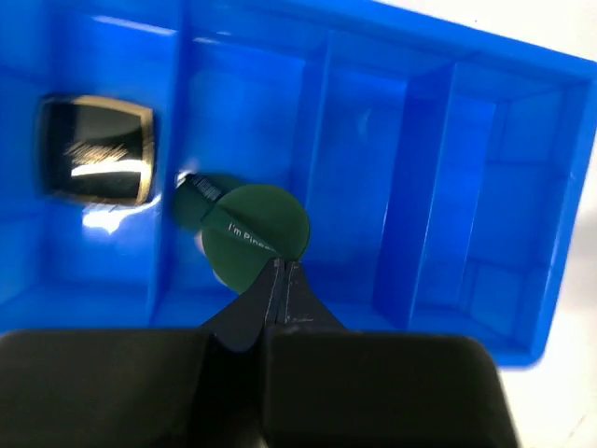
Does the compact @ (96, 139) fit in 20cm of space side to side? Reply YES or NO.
YES.
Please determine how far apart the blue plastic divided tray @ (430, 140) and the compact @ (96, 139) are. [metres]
0.212
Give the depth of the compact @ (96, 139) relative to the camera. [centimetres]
21.9
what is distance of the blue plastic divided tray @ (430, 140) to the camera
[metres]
0.245
